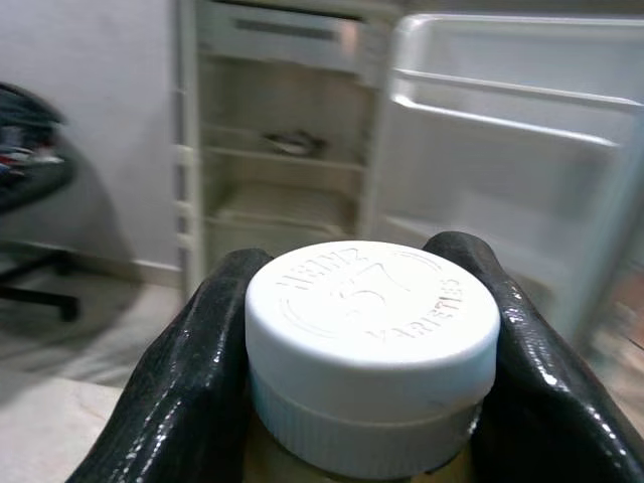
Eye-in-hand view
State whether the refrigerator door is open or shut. Open
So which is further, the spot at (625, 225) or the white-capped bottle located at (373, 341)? spot at (625, 225)
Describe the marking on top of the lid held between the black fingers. It has raised lettering reading "HEINZ" and "VARIETIES" around a raised "57".
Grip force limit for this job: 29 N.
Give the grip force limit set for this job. 29 N
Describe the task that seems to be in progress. The gripper is holding a Heinz bottle near a fridge, probably to put it inside.
